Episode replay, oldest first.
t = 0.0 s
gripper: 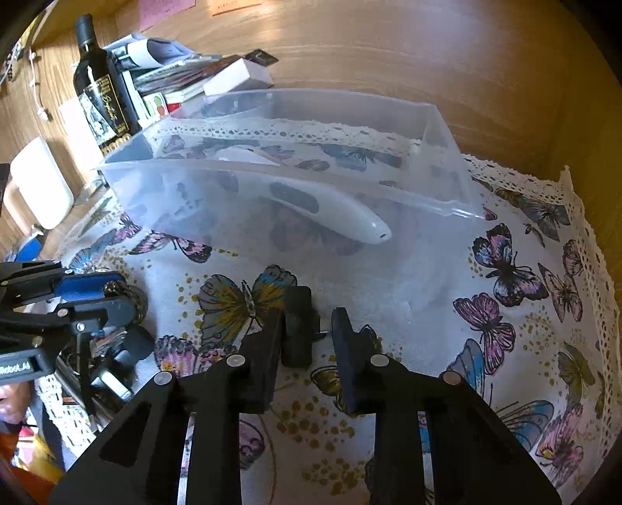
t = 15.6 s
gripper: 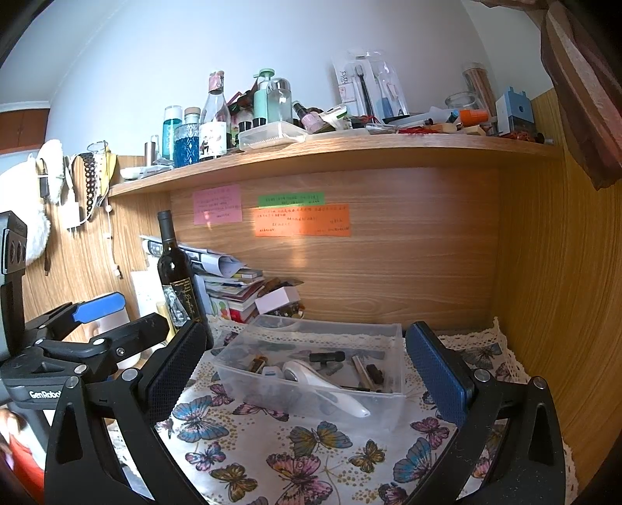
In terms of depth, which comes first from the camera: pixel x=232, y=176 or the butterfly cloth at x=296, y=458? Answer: The butterfly cloth at x=296, y=458.
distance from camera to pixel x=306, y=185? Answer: 18.3 inches.
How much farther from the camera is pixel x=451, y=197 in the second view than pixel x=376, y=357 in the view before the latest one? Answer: 12.0 inches.
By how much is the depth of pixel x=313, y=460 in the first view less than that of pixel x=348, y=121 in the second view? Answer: 5.6 inches.
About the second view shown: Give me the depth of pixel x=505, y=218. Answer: 12.9 inches.
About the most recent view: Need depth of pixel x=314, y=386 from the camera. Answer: 10.0 inches.
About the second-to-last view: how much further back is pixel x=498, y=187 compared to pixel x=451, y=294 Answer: 2.7 inches.
